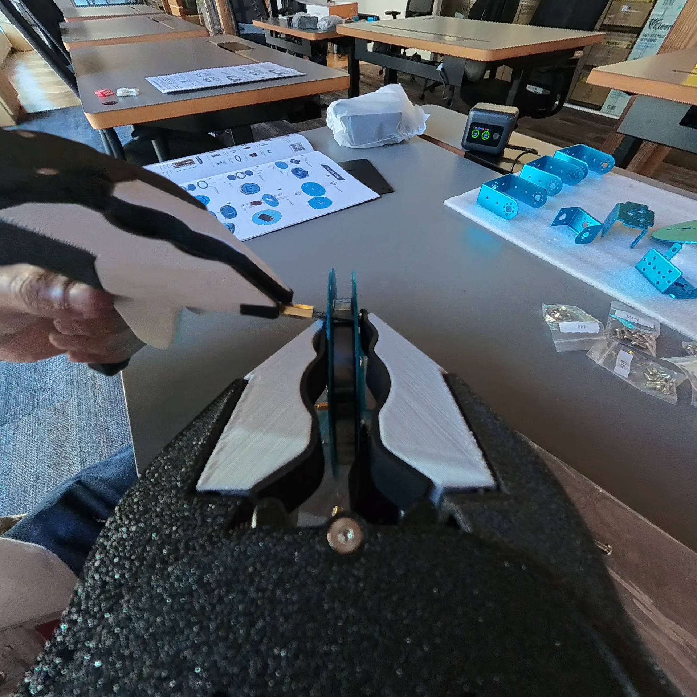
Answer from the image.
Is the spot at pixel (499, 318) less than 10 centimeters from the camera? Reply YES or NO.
NO
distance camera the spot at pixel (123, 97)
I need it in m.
The camera is 0.792 meters from the spot at pixel (123, 97).
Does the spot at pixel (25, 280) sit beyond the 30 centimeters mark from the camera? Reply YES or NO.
NO
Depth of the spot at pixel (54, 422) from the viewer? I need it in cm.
About 103.9 centimeters from the camera.
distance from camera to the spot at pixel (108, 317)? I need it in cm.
I'd say 15.2 centimeters.
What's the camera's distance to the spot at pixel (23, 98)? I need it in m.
That's 3.664 meters.
